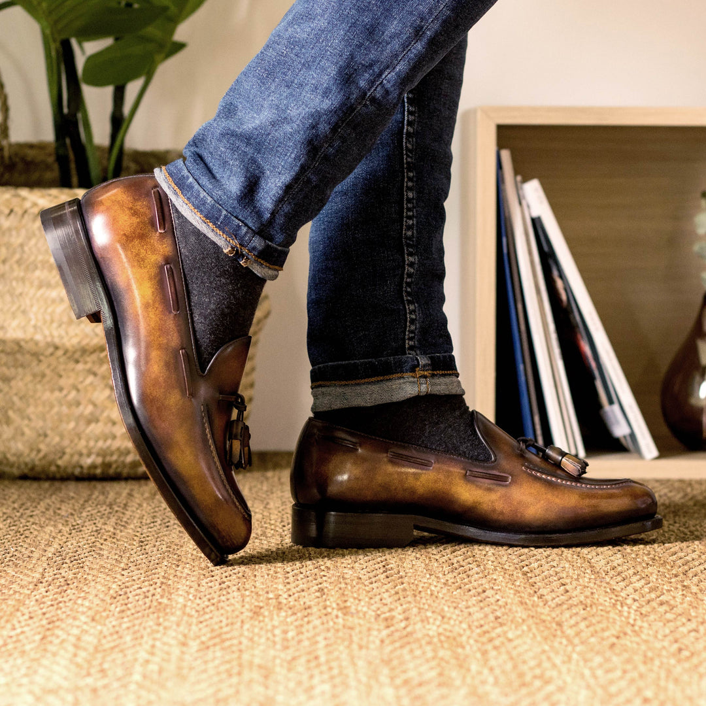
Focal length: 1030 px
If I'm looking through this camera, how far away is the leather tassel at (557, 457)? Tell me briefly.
34 inches.
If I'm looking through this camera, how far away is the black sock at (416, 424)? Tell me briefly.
34 inches.
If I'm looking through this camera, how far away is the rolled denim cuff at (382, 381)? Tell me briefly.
33 inches.
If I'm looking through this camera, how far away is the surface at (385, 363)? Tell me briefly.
33 inches.
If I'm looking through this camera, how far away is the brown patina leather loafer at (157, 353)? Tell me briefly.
30 inches.
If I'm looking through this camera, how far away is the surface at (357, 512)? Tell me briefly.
33 inches.
